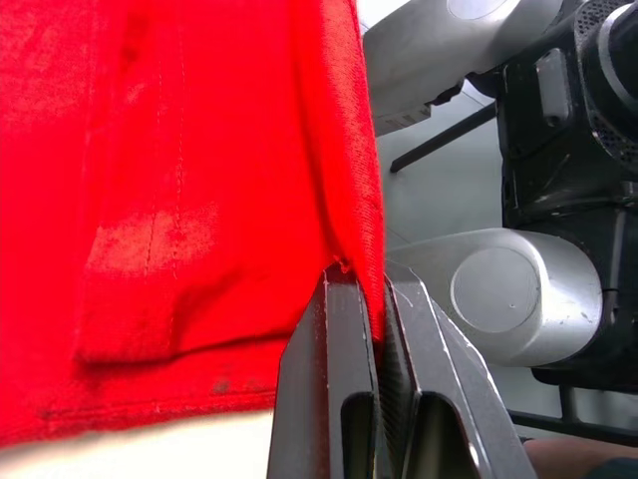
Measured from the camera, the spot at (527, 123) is 277 millimeters away.
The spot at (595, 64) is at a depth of 229 millimeters.
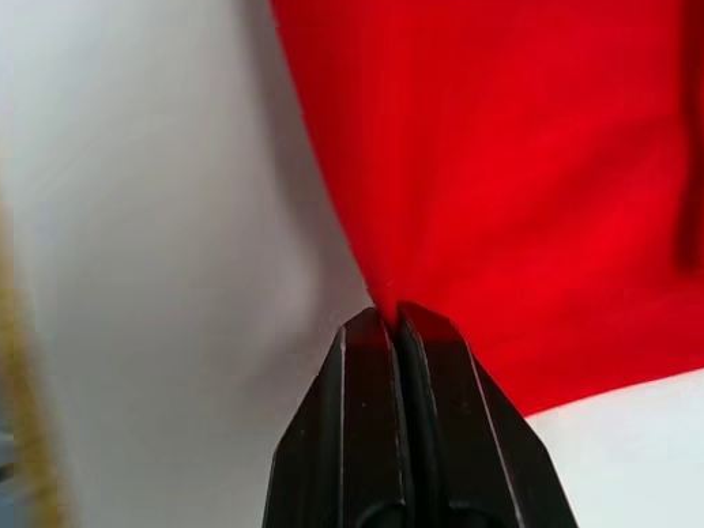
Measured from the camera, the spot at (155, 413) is 103 millimeters away.
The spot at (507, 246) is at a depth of 113 millimeters.
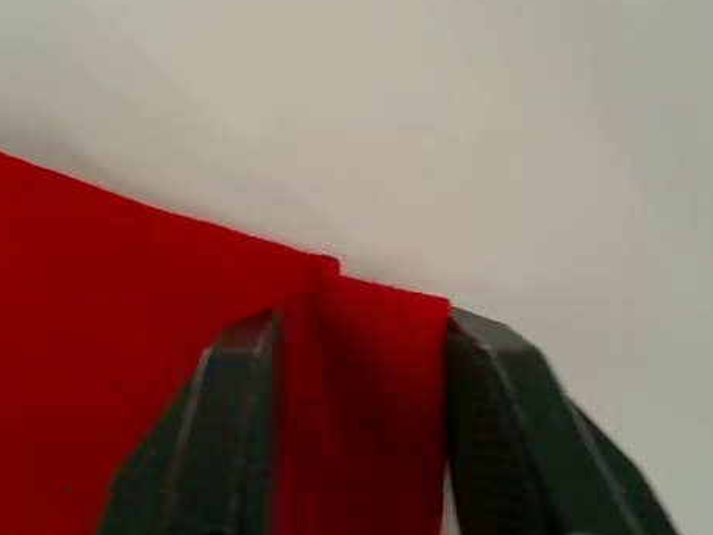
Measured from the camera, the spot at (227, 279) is 103 millimeters away.
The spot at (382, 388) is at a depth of 90 millimeters.
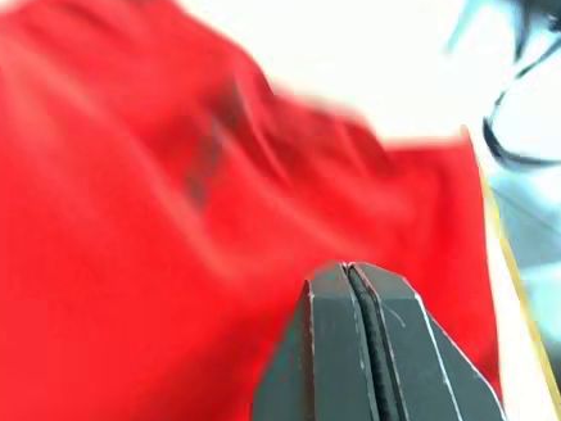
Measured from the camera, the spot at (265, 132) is 192 millimeters away.
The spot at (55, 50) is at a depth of 200 millimeters.
